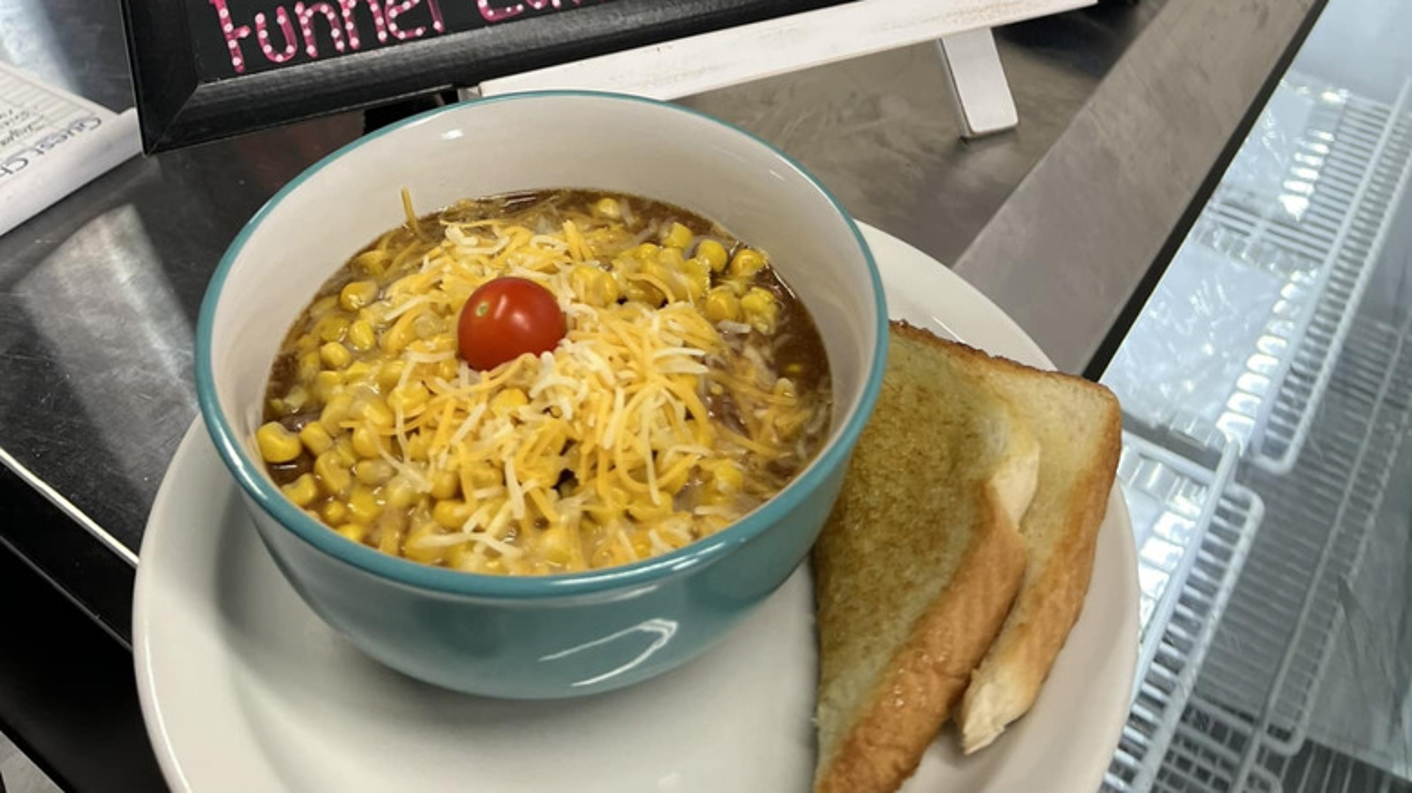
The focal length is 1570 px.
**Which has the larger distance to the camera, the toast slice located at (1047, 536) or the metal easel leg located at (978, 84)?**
That would be the metal easel leg.

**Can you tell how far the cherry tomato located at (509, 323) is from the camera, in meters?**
I'd estimate 0.348 meters.

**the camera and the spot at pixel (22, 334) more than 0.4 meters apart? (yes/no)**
Yes.

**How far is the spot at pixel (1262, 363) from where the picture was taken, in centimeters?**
I'd estimate 58.5 centimeters.

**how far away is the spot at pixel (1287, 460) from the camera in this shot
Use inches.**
Its depth is about 22.6 inches.

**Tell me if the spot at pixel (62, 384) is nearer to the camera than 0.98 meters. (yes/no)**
Yes.

